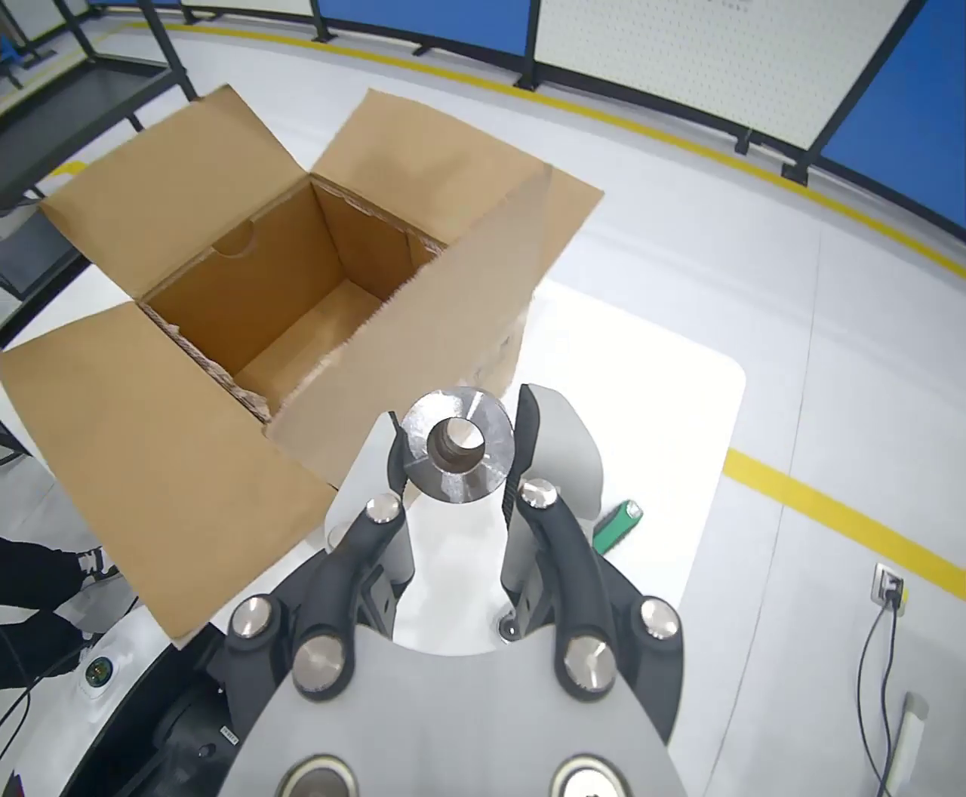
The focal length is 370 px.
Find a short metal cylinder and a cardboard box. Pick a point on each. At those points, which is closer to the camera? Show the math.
Short metal cylinder: at (457, 466), depth ≈ 11.5 cm
Cardboard box: at (313, 291), depth ≈ 50.7 cm
Depths: 11.5 < 50.7
Closer to the camera: short metal cylinder
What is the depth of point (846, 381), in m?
1.218
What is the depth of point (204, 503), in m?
0.235
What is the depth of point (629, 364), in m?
0.486
